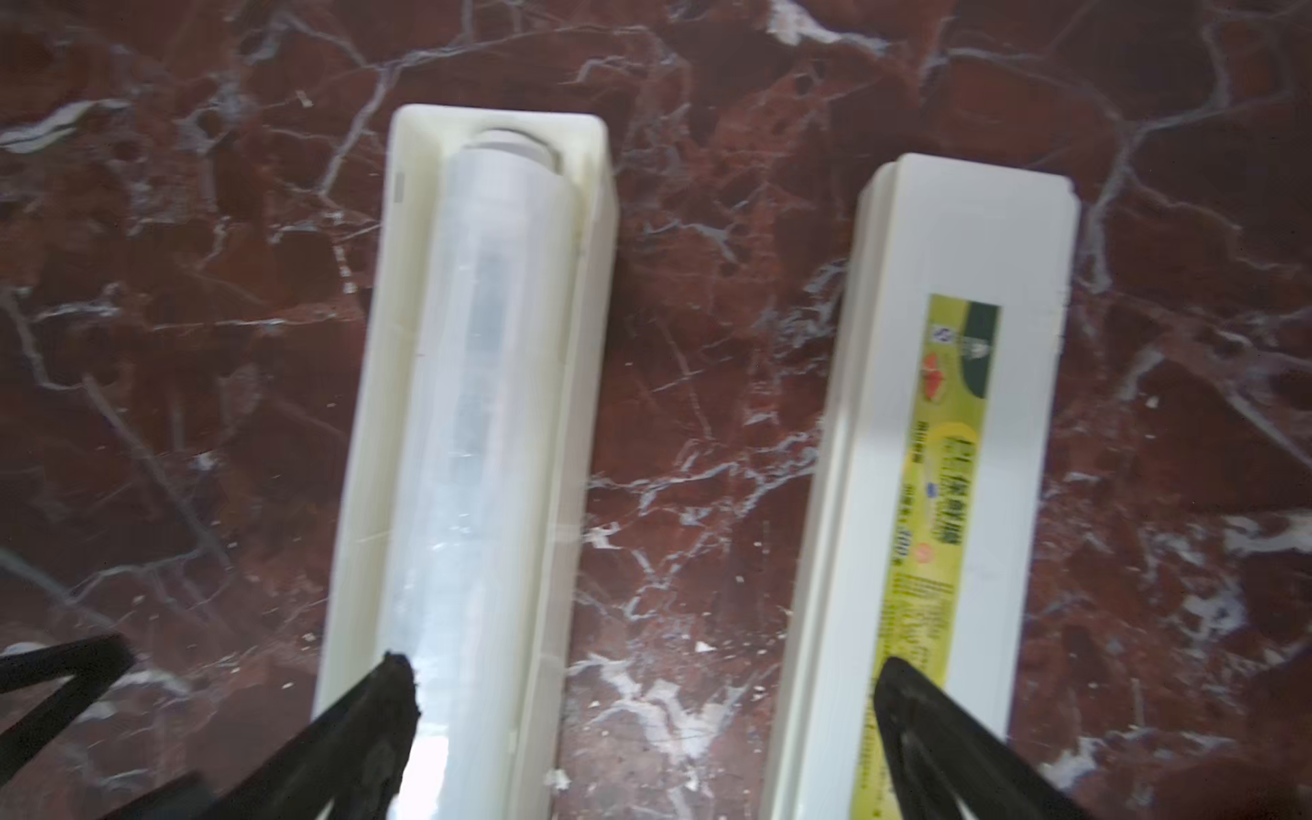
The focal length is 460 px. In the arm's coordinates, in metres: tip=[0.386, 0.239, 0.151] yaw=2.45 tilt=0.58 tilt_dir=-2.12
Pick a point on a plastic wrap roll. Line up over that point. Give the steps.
Plastic wrap roll: at (489, 354)
Where the gripper would land: (671, 551)
Error right in the picture ≈ -0.070 m
Error up in the picture ≈ 0.081 m
Picture right, in the arm's axes = (cos(yaw), sin(yaw)) = (cos(2.45), sin(2.45)) = (-0.770, 0.638)
Picture up, in the arm's axes = (-sin(yaw), cos(yaw)) = (-0.638, -0.770)
Move = error right × picture right + error up × picture up = -0.070 × (-0.770, 0.638) + 0.081 × (-0.638, -0.770) = (0.002, -0.107) m
Goal = tip + move = (0.386, 0.239) + (0.002, -0.107) = (0.388, 0.132) m
Length of the move = √(0.002² + (-0.107)²) = 0.107 m
Lined up already (within 0.02 m)? 0.107 ≥ 0.02, so no
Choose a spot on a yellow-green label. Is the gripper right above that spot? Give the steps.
Yellow-green label: at (950, 402)
Where the gripper would land: (671, 551)
Error right in the picture ≈ 0.125 m
Error up in the picture ≈ 0.067 m
Picture right, in the arm's axes = (cos(yaw), sin(yaw)) = (cos(2.45), sin(2.45)) = (-0.770, 0.638)
Picture up, in the arm's axes = (-sin(yaw), cos(yaw)) = (-0.638, -0.770)
Move = error right × picture right + error up × picture up = 0.125 × (-0.770, 0.638) + 0.067 × (-0.638, -0.770) = (-0.139, 0.028) m
Goal = tip + move = (0.386, 0.239) + (-0.139, 0.028) = (0.247, 0.267) m
Length of the move = √((-0.139)² + 0.028²) = 0.142 m
Lined up (within 0.02 m)? 0.142 ≥ 0.02, so no
